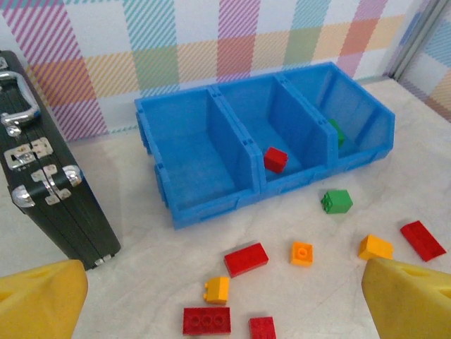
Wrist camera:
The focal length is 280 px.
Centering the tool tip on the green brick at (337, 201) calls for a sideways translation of 0.21 metres right.
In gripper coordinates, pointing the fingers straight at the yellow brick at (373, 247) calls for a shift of 0.24 metres right and 0.23 metres down.
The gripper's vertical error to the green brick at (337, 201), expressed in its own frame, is 0.19 metres down.
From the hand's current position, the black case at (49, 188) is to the left.
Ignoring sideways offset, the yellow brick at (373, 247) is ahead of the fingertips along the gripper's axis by 0.27 metres.
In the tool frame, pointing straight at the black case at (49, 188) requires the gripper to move down.
